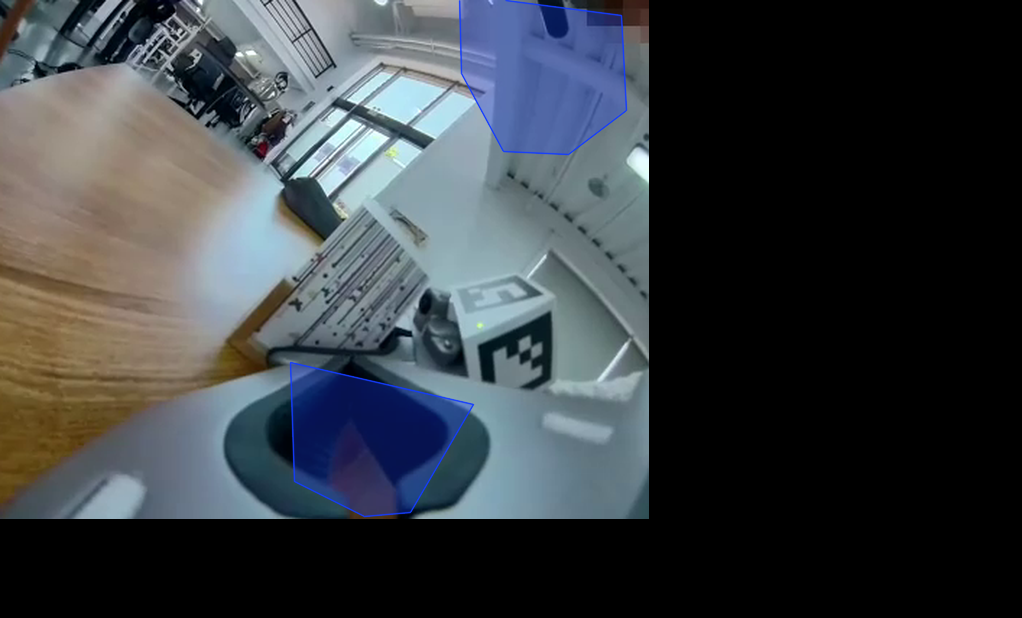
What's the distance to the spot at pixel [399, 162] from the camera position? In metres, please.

Estimated at 3.5 metres.

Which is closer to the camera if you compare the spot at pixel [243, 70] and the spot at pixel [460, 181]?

The spot at pixel [460, 181], I think.

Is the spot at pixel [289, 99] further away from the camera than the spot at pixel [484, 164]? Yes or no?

Yes.

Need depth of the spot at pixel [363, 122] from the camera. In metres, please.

The camera is 4.2 metres from the spot at pixel [363, 122].

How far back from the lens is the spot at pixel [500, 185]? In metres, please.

2.4 metres from the camera.

